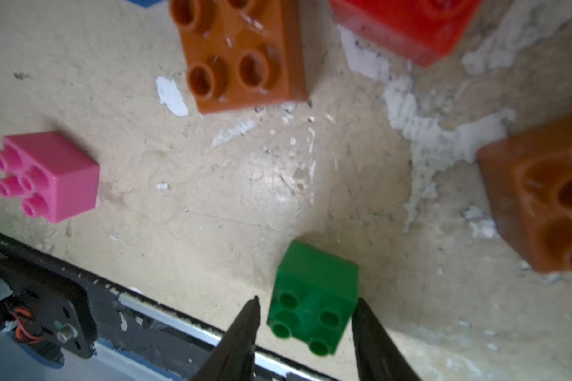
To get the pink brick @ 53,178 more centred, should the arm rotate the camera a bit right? No.
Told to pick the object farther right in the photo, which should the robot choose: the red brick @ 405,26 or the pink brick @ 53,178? The red brick.
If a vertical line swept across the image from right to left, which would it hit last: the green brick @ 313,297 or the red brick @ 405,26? The green brick.
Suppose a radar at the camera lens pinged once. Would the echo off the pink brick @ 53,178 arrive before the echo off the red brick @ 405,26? No.
